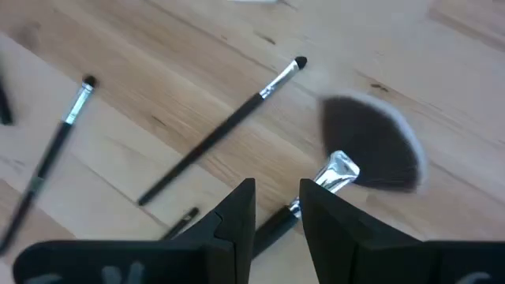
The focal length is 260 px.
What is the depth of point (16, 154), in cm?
18.4
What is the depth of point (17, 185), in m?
0.182
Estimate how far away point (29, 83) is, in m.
0.186
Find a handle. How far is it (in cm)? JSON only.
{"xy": [282, 221], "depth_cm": 15.2}
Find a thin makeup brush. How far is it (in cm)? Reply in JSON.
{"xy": [84, 91], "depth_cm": 18.0}
